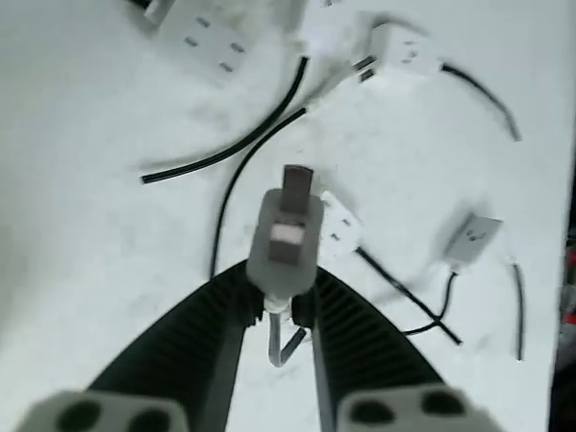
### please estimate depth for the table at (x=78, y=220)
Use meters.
0.230m

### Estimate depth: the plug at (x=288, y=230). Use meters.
0.110m

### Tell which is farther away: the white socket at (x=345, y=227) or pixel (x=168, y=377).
the white socket at (x=345, y=227)

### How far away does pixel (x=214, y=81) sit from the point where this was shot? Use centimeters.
25.0cm

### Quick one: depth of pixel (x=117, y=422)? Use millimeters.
70mm

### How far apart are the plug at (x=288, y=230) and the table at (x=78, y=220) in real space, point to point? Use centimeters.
16.2cm

